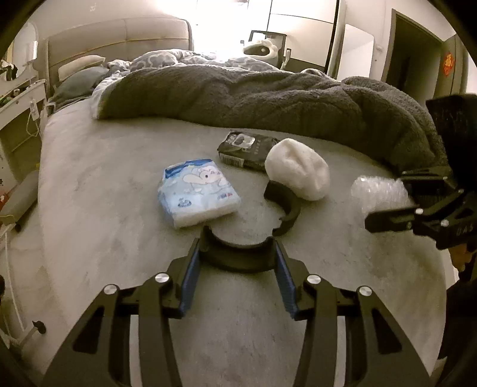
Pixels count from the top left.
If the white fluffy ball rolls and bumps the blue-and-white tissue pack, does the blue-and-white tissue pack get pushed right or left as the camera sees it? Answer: left
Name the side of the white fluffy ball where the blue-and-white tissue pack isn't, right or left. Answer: right
